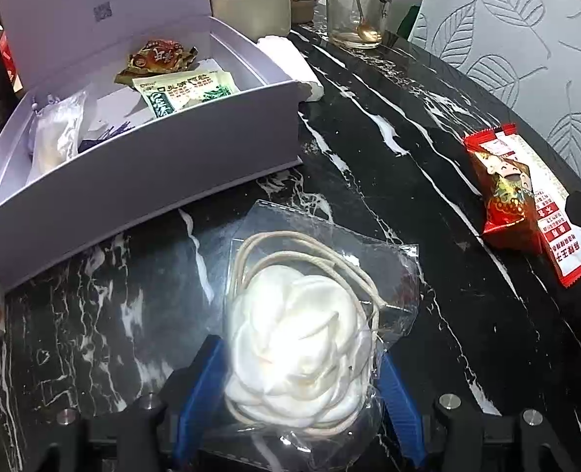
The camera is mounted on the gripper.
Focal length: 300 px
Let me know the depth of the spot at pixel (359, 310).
11 cm
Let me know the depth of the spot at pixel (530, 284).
13 cm
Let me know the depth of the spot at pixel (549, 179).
16 cm
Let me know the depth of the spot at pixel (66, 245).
14 cm
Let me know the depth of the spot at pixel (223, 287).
14 cm
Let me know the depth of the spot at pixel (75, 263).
15 cm
